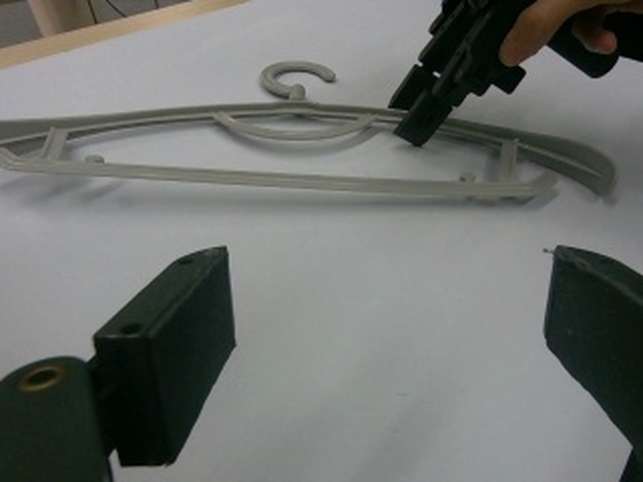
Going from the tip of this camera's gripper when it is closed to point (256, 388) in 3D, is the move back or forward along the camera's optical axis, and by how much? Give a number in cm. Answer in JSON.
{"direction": "forward", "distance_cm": 7.3}

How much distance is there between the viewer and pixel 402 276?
231 millimetres

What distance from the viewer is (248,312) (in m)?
0.211

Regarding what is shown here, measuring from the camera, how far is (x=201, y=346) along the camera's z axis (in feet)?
0.276

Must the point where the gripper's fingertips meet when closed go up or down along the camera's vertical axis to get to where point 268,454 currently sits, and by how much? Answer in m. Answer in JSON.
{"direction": "down", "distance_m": 0.075}

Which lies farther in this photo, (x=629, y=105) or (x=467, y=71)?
(x=629, y=105)

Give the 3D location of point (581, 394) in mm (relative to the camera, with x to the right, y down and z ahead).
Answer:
(117, 69, 186)

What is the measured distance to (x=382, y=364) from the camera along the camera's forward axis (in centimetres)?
19.4

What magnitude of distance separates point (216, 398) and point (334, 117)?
22.0 centimetres

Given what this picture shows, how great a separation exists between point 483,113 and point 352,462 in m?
0.290

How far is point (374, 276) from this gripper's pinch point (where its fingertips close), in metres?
0.119

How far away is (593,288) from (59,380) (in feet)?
0.304

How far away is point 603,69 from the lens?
0.902ft

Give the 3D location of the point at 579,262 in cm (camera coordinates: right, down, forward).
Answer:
(5.3, 0.4, 8.6)

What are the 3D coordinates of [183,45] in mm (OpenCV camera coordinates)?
(-128, -184, 416)

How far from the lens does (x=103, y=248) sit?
0.773 ft

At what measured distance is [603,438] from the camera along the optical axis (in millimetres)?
173

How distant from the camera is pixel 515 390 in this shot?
0.613ft

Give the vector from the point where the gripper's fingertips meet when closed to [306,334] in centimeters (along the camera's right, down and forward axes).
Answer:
(-2.6, 3.7, 9.2)

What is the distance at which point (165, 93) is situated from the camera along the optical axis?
35.3cm

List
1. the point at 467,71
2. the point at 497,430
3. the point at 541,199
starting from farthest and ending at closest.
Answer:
the point at 541,199 → the point at 467,71 → the point at 497,430

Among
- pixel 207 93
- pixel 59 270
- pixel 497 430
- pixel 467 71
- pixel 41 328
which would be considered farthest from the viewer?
pixel 207 93

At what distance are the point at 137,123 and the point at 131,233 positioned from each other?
4.18 inches

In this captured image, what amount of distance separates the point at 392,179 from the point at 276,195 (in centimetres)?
7.3

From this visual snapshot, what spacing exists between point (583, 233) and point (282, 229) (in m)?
0.186

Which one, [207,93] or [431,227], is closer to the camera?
[431,227]

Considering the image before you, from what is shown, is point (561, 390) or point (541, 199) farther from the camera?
point (541, 199)
